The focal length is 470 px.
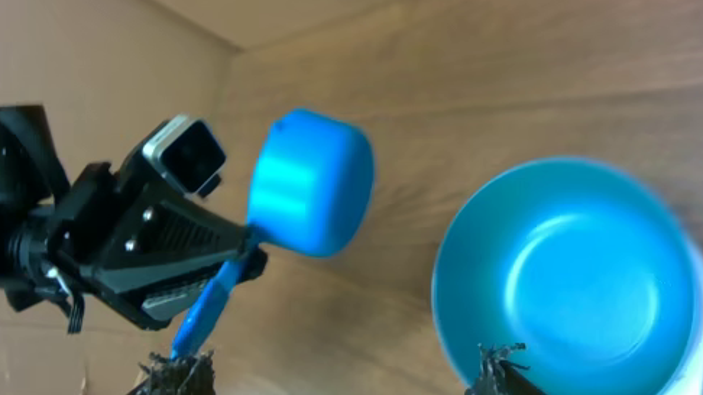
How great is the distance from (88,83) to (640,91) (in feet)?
2.725

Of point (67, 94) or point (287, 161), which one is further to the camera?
point (67, 94)

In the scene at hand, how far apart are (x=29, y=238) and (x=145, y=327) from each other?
0.090 metres

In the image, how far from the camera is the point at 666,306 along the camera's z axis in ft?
0.967

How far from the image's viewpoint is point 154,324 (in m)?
0.281

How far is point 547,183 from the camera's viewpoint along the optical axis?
12.73 inches

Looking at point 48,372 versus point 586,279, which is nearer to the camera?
point 586,279

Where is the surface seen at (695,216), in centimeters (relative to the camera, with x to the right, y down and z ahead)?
(24.2, 1.3, 32.9)

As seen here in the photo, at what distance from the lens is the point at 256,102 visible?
849 mm

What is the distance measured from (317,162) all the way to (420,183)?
0.290m

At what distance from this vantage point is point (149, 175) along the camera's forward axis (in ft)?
0.945

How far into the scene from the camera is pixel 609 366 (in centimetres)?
30.9

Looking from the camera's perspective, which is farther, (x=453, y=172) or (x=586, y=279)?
(x=453, y=172)

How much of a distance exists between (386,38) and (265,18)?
0.829 feet

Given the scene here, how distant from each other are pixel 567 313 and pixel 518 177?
0.107 m

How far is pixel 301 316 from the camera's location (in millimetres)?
608

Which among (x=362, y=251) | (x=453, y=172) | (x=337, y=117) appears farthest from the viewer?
(x=337, y=117)

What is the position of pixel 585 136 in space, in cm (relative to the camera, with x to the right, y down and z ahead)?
(19.9, -5.2, 40.0)

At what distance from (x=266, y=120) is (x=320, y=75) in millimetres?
137

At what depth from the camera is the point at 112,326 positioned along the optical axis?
0.890 m

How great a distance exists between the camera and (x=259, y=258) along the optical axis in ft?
0.865

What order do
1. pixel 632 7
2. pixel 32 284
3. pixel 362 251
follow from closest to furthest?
pixel 32 284
pixel 632 7
pixel 362 251

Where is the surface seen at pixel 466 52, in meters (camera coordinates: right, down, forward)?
(0.127, -0.159, 0.519)
